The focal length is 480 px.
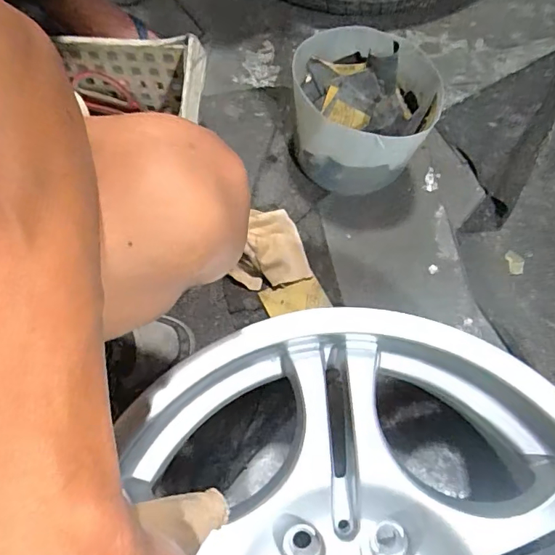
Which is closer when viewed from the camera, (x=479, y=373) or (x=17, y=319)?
(x=17, y=319)

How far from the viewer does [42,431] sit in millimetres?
148

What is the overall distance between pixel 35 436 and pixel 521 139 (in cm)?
69.7

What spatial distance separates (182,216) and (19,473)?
134 millimetres

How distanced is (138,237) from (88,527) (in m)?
0.134

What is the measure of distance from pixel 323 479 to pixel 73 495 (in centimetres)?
29.2

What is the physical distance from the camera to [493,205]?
0.638 metres

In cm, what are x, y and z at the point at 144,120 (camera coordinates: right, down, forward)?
(-7.1, -8.4, 25.2)

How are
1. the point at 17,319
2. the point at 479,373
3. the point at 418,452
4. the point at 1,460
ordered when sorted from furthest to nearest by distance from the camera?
the point at 418,452
the point at 479,373
the point at 17,319
the point at 1,460

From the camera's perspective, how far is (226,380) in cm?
42.0

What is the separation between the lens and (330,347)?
43.3 cm

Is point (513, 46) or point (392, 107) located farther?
point (513, 46)

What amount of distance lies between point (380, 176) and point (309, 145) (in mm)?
95

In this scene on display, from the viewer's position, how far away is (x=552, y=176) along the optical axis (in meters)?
0.644

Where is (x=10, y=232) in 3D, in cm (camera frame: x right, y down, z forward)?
(-9.8, -1.7, 17.3)

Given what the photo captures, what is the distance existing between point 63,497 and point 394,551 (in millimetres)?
334

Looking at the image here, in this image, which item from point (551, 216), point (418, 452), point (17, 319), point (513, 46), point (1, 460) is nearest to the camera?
point (1, 460)

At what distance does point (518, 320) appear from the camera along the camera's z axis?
0.607 meters

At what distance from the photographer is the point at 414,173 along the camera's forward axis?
664 mm

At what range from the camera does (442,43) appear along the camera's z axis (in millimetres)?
715

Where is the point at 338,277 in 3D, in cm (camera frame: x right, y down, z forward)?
(8.0, 0.0, 63.6)

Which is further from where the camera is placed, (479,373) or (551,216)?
(551,216)

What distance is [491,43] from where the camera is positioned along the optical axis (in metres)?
0.709
